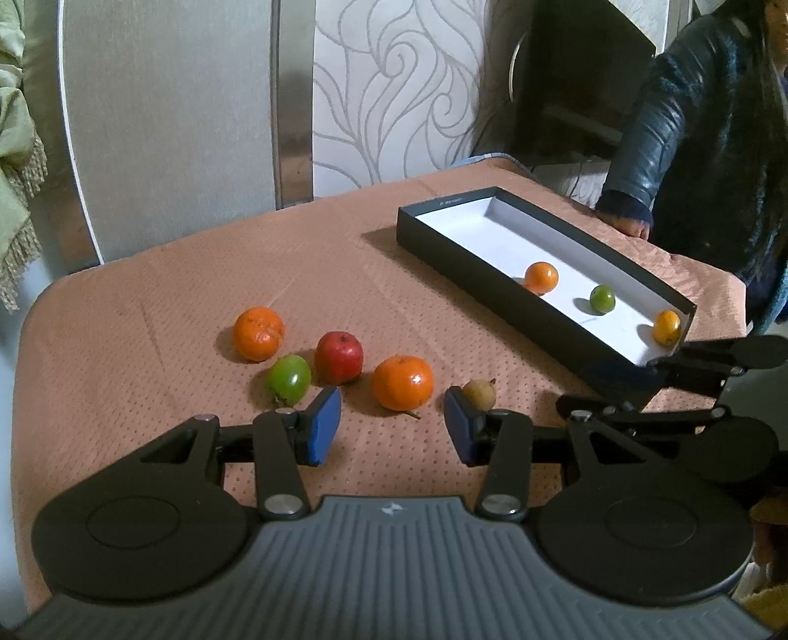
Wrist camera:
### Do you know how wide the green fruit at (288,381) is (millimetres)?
26 mm

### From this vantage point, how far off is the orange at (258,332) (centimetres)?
24.4 cm

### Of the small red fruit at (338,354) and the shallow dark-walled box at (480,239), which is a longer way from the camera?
the shallow dark-walled box

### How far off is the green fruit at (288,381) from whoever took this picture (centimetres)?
21.8 cm

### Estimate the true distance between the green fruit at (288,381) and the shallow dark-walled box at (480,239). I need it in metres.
0.297 m

